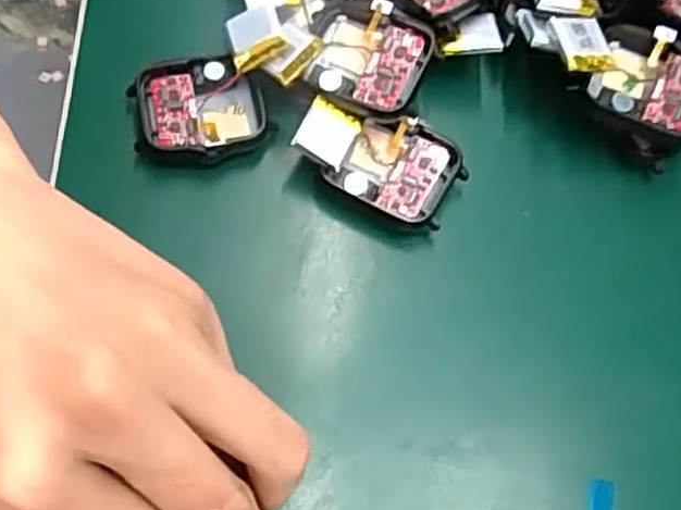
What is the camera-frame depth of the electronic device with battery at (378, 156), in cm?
24.3
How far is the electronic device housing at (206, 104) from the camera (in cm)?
24.9
